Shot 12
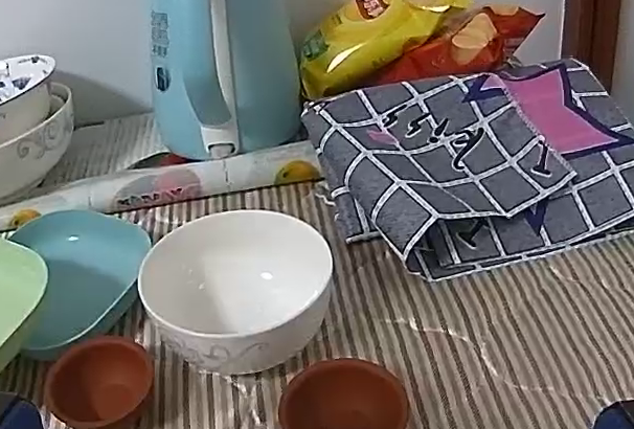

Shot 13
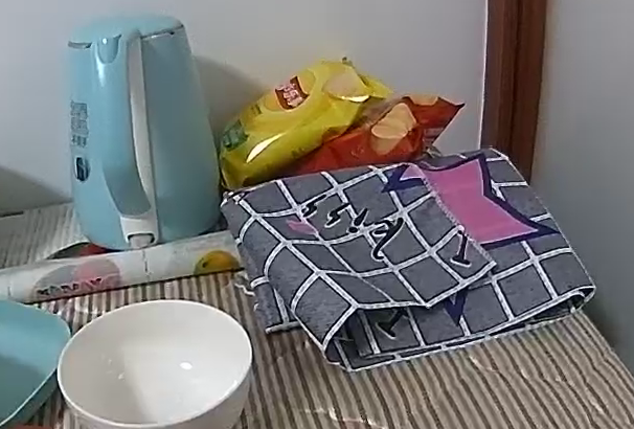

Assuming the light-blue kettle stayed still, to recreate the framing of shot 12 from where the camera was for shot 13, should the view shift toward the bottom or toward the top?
toward the bottom
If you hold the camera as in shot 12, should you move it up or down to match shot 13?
up
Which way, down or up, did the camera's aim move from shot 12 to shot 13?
up
